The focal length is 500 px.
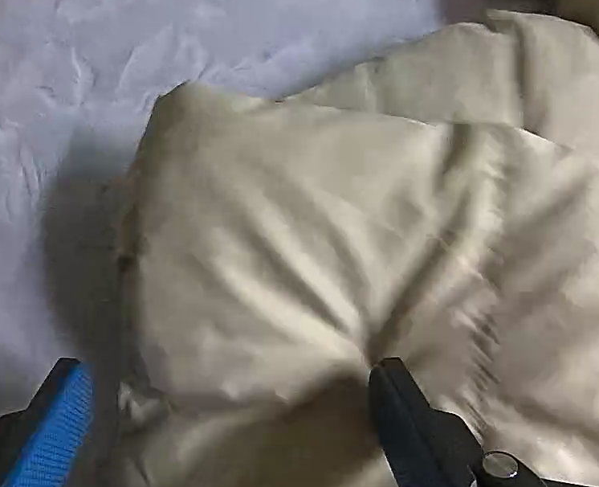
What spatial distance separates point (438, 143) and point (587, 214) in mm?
50

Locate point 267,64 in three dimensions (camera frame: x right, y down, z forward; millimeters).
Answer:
(-11, -70, 185)

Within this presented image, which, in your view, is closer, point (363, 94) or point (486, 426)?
point (486, 426)

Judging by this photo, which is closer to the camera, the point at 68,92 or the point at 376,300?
the point at 376,300

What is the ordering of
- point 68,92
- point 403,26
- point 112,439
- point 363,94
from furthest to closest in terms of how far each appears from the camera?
point 403,26
point 68,92
point 363,94
point 112,439

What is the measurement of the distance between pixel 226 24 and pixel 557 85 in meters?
0.134

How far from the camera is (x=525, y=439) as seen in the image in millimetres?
105

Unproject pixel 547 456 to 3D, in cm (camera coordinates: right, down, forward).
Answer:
(6.3, 5.2, 10.4)

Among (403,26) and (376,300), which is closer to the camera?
(376,300)

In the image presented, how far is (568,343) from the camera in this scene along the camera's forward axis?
0.115 m

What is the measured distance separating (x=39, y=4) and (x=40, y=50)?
0.037 m

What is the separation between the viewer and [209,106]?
0.127m

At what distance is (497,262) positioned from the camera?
119 millimetres

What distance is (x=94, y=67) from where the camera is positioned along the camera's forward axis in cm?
17.7

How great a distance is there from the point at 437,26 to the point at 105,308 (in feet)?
0.606

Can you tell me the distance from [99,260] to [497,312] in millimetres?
115

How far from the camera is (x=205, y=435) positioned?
10.4cm

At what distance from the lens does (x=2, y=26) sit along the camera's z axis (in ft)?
0.607

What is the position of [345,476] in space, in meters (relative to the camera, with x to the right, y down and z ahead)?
(0.011, 0.051, 0.101)

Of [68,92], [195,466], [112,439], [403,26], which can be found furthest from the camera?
[403,26]

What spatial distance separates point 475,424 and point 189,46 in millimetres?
169

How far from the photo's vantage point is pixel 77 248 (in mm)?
145

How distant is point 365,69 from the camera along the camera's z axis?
0.152m
